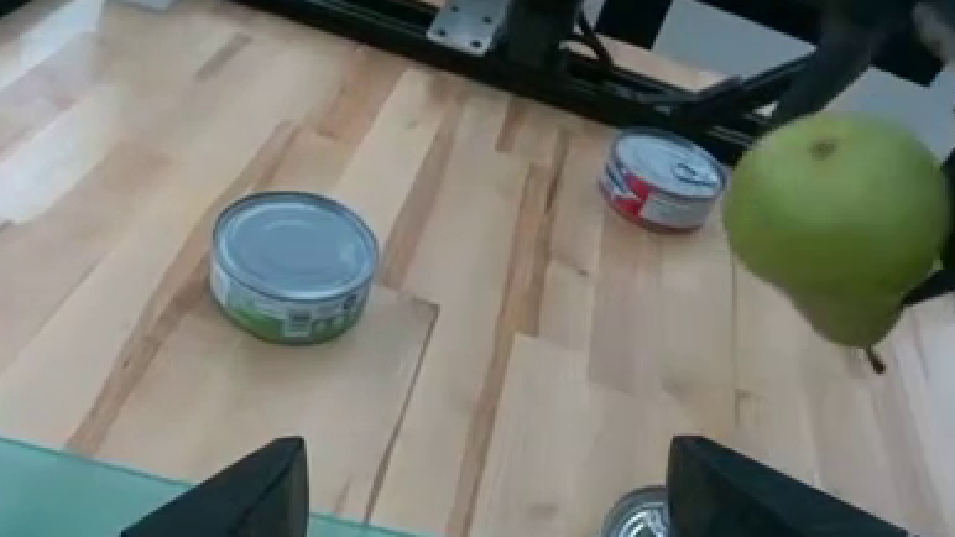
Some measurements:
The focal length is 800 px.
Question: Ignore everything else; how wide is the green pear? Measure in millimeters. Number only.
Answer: 74

